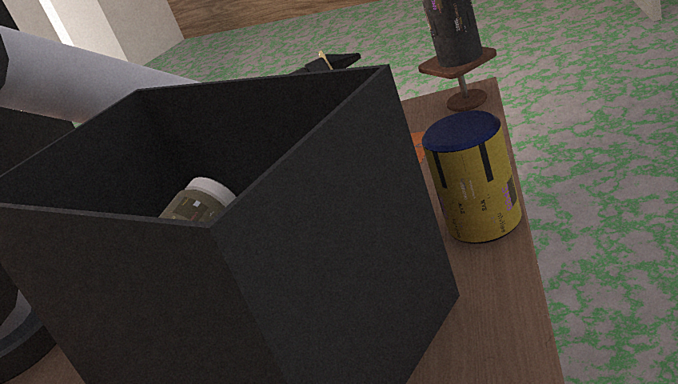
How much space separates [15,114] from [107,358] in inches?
25.22

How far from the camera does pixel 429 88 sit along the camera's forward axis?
2697 millimetres

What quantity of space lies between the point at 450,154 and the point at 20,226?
35.3 cm

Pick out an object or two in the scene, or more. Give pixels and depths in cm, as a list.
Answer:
- can [472, 176]: 59.1 cm

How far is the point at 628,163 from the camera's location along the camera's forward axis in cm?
178.3

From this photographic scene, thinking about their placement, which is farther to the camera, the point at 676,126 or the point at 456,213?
the point at 676,126

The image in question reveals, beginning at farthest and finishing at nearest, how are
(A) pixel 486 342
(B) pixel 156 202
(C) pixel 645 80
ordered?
1. (C) pixel 645 80
2. (B) pixel 156 202
3. (A) pixel 486 342

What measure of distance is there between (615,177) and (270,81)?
4.741ft

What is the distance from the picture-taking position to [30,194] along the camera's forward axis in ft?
1.869

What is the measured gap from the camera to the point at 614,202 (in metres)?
1.660

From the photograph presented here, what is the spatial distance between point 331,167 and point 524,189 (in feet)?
4.956

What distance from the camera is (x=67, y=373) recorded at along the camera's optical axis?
67.3cm

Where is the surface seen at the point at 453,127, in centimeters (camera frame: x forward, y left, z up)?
(61.2, -10.7, 6.0)

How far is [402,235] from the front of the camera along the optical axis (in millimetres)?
497

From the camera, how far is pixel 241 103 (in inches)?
22.76

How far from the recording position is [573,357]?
128.5cm

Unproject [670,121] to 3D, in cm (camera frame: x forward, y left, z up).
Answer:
(189.6, -95.6, 20.4)

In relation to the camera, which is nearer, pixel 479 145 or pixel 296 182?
pixel 296 182
